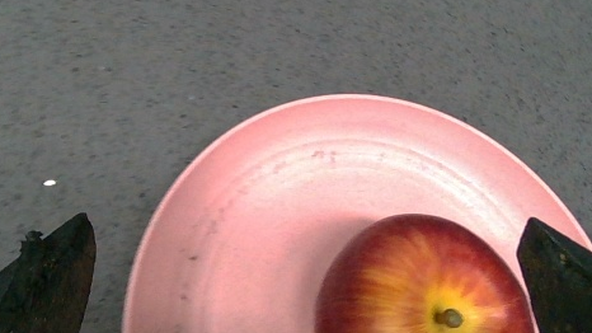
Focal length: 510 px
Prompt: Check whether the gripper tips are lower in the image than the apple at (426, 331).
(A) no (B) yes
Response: A

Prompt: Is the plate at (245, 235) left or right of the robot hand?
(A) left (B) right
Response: A

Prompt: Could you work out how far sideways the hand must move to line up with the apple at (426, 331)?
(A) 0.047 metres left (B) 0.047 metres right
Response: B

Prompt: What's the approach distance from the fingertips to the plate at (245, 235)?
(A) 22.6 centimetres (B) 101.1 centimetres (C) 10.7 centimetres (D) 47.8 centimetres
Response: C

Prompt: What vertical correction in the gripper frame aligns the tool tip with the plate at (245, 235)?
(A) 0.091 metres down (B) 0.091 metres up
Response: A

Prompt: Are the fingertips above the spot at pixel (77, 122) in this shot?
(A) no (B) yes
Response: A

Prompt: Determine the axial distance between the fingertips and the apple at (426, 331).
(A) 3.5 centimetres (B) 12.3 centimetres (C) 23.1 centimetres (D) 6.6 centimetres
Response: A

